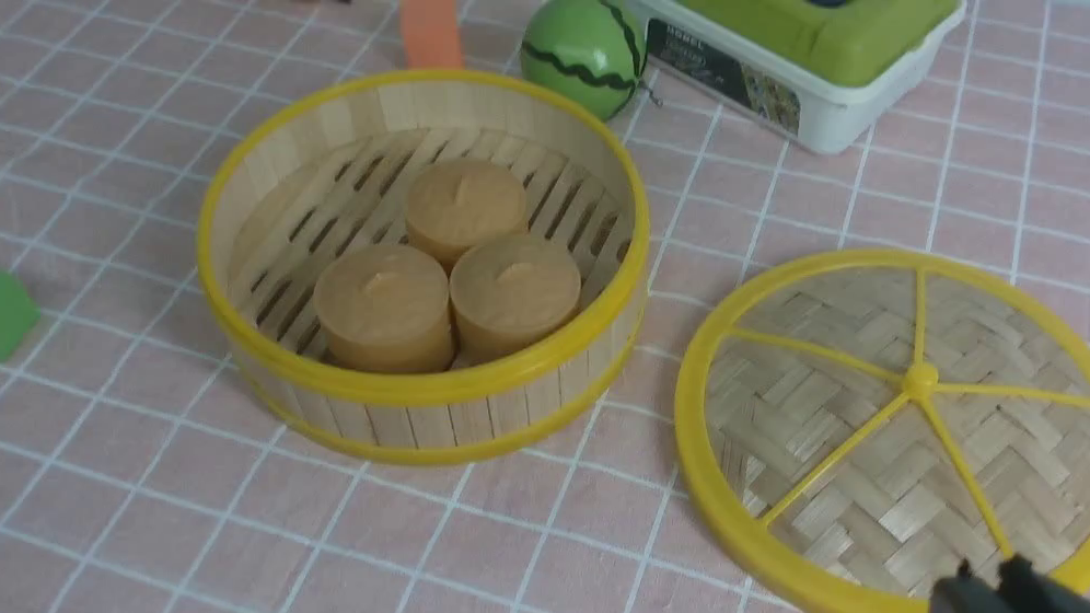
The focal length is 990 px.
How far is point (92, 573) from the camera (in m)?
0.460
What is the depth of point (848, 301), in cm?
51.6
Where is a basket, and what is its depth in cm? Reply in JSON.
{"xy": [308, 187], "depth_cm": 55.4}
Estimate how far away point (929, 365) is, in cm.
48.0
